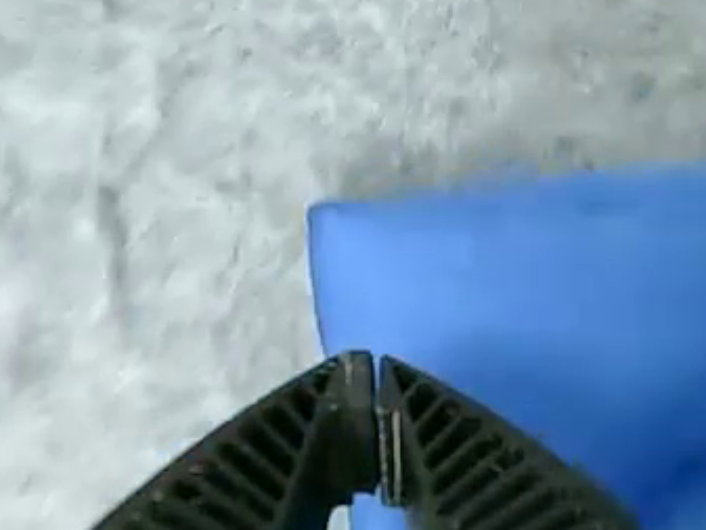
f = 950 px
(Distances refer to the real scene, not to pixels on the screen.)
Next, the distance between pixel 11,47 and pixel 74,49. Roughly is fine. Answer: roughly 1 centimeter
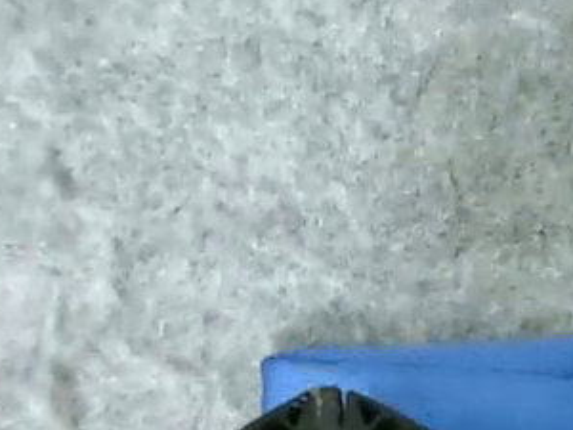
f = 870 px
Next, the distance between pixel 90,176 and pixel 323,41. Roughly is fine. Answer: roughly 5 centimeters
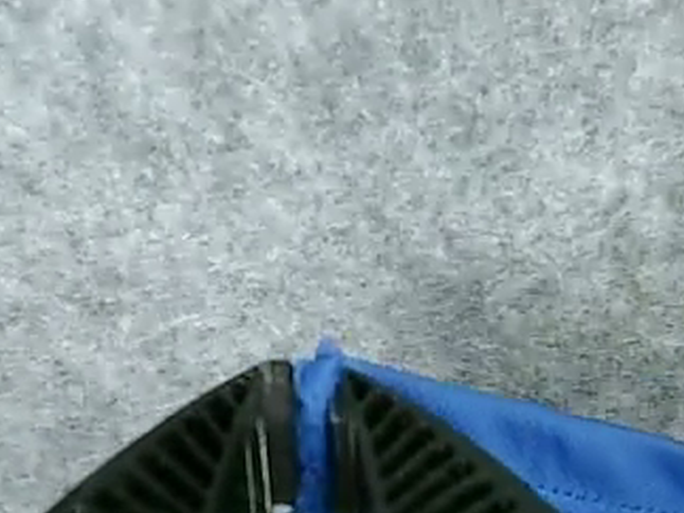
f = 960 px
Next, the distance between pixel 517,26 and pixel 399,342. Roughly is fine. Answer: roughly 5 centimeters
